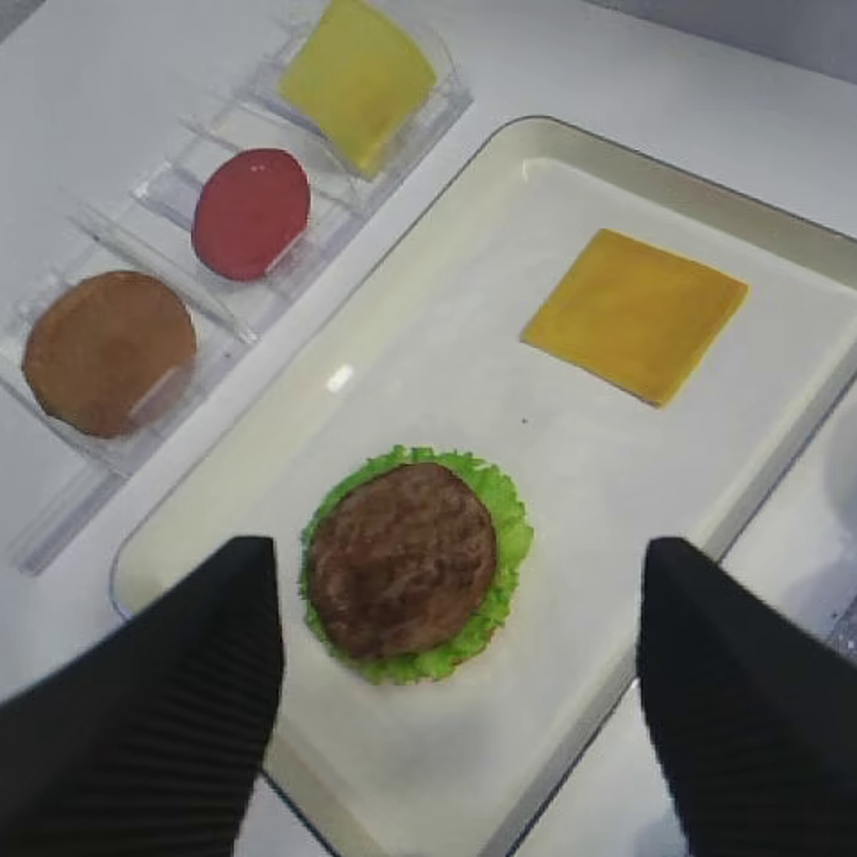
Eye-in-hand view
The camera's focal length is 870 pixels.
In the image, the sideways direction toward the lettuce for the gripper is left.
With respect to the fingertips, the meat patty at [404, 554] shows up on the left side of the frame.
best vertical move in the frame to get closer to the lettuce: down
